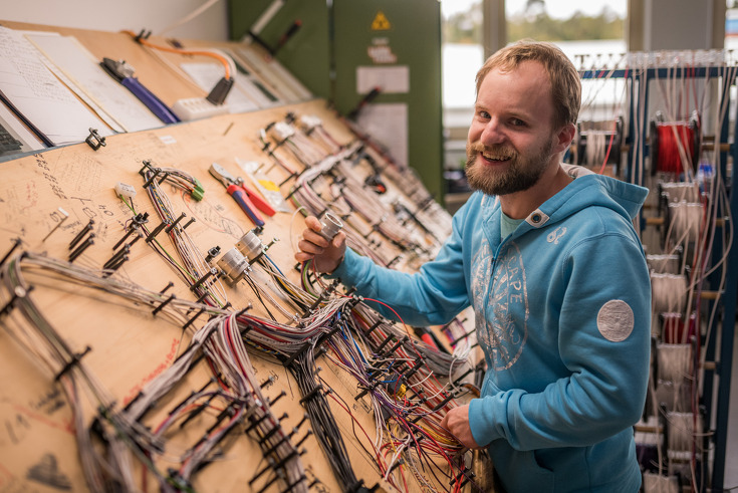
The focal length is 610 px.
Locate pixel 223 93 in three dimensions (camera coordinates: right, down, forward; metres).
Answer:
(-0.59, -0.62, 2.45)

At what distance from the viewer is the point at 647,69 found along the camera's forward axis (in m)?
2.22

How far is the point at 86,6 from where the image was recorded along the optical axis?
2.51 metres

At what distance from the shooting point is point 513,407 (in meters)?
1.40

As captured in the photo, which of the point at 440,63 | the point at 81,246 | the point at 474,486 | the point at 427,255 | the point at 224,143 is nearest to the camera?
the point at 81,246

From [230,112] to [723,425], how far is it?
2323 mm

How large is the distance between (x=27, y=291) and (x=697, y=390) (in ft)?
7.65

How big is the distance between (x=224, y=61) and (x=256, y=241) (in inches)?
47.8

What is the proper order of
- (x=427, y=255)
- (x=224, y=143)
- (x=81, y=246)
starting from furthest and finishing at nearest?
(x=427, y=255) → (x=224, y=143) → (x=81, y=246)

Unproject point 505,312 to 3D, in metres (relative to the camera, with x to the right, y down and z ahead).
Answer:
(0.34, 0.16, 1.49)

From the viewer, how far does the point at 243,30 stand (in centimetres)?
369

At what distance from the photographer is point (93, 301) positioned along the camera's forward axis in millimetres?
1181

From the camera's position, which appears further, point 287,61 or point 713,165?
point 287,61

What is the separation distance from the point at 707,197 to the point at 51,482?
2276 mm

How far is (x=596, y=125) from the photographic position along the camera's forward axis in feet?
7.90

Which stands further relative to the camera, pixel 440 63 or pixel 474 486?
pixel 440 63

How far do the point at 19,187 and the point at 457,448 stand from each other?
120 centimetres

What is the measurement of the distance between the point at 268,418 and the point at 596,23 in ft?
16.4

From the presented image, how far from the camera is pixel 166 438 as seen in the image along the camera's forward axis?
105 cm

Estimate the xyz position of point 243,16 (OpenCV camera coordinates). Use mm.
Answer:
(-757, -1387, 3654)

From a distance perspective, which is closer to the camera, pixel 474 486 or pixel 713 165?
pixel 474 486

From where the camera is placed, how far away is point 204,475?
105 centimetres

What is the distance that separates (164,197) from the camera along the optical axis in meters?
1.59
